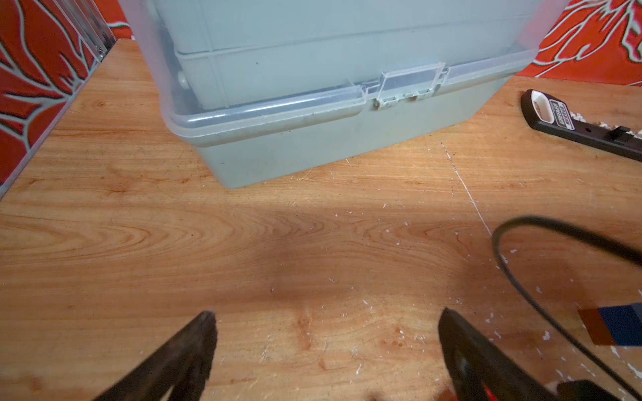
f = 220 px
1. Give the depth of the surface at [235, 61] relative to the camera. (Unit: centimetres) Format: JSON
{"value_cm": 16.1}
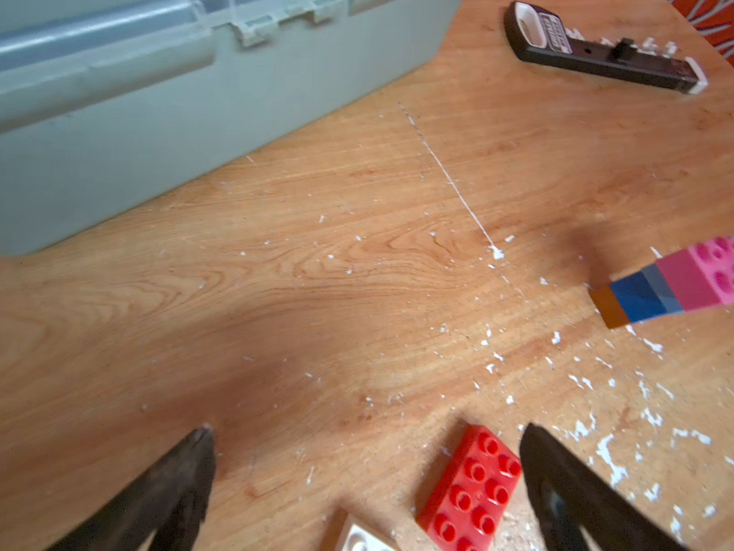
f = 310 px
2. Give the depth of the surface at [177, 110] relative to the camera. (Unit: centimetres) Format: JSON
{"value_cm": 17.6}
